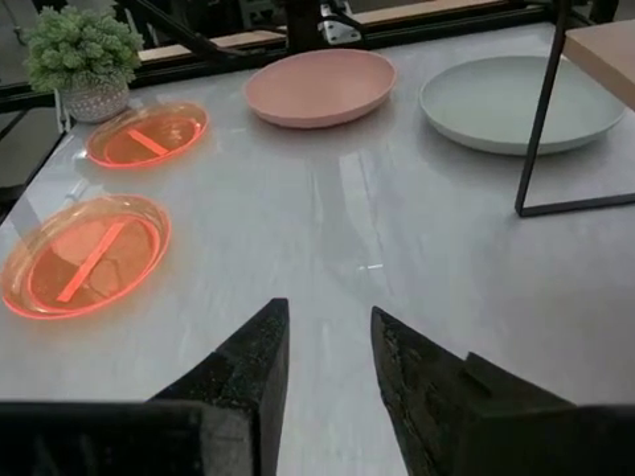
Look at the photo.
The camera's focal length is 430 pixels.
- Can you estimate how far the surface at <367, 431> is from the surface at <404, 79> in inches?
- 18.4 inches
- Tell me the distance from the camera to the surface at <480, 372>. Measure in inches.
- 2.8 inches
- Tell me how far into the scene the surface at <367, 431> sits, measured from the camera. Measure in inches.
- 10.1 inches
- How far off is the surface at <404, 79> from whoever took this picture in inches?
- 22.9 inches
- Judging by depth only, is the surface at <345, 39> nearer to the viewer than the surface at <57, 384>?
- no
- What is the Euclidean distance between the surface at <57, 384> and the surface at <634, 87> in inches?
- 15.7 inches
